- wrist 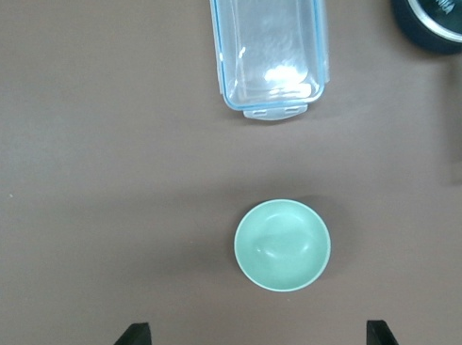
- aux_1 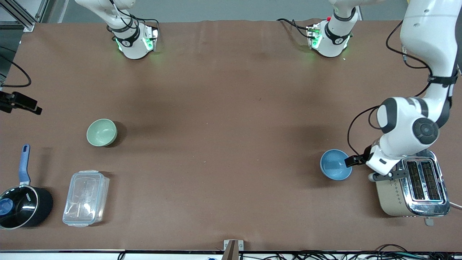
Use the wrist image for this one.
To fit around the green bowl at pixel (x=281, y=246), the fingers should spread 13.8 centimeters.
